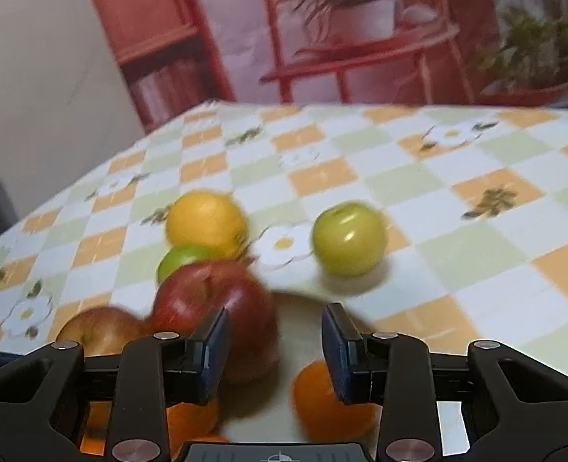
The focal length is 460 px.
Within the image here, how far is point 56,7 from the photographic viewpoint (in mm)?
1073

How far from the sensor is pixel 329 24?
35.95 inches

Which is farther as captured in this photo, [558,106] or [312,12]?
[558,106]

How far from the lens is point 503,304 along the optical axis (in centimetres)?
23.6

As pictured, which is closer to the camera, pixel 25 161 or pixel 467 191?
pixel 467 191

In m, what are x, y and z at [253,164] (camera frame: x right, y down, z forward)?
(-0.032, -0.070, 0.492)

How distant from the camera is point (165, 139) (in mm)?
662

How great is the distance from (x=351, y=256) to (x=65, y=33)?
120.2cm

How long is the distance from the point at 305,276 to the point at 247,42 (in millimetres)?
739

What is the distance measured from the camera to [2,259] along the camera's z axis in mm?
475

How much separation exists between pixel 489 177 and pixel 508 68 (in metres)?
0.838

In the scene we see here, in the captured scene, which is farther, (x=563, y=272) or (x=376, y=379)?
(x=563, y=272)

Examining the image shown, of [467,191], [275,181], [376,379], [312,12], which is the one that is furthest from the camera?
[312,12]

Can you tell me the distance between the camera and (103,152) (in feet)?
4.250

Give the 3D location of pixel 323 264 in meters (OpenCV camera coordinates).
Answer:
(0.024, 0.020, 0.286)

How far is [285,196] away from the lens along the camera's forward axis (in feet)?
1.352

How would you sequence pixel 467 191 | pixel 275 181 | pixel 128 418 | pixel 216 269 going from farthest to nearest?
pixel 275 181 > pixel 467 191 > pixel 216 269 > pixel 128 418

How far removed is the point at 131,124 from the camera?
126.9 centimetres

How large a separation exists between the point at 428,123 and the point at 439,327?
28.7 cm

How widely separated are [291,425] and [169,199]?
1.059ft

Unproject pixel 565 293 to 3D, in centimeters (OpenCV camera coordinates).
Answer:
(15.7, 3.7, 22.4)

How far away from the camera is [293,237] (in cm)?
35.4

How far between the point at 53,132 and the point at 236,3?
722 millimetres
